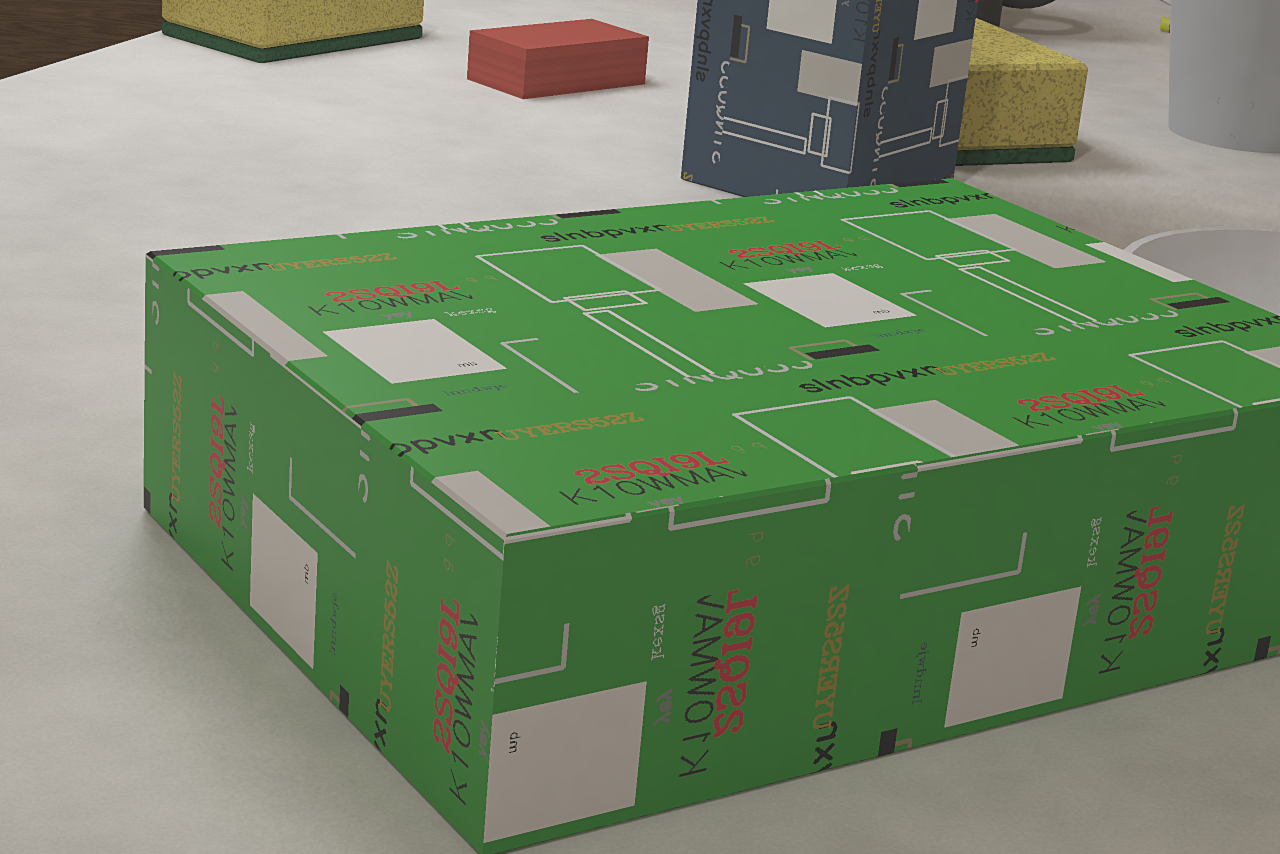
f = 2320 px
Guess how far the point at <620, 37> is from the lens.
About 38.4 in

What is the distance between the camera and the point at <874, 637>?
About 17.5 in

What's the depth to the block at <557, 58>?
About 37.5 in

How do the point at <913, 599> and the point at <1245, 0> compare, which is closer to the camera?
The point at <913, 599>

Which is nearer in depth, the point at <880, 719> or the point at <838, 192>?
The point at <880, 719>

